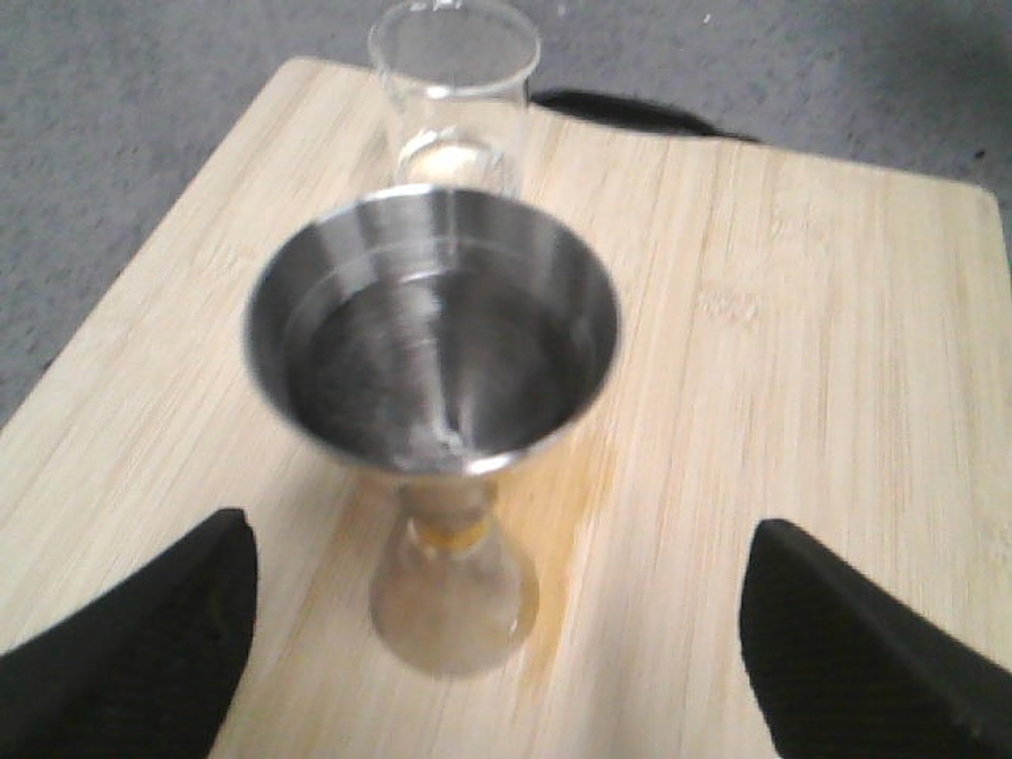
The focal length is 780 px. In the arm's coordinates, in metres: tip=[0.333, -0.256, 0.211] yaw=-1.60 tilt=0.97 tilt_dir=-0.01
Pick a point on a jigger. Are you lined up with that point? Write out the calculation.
Jigger: pixel (434, 324)
Spot straight below the gripper: (499, 685)
Gap right in the image ≈ -0.012 m
Gap up in the image ≈ 0.035 m
Image right, in the arm's axes = (cos(yaw), sin(yaw)) = (cos(-1.60), sin(-1.60)) = (-0.029, -1.000)
Image up, in the arm's axes = (-sin(yaw), cos(yaw)) = (1.000, -0.029)
Move = gap right × image right + gap up × image up = -0.012 × (-0.029, -1.000) + 0.035 × (1.000, -0.029) = (0.035, 0.011) m
Goal = tip + move = (0.333, -0.256) + (0.035, 0.011) = (0.368, -0.245) m
Distance to move = √(0.035² + 0.011²) = 0.037 m
Lined up (within 0.02 m)? 0.037 ≥ 0.02, so no
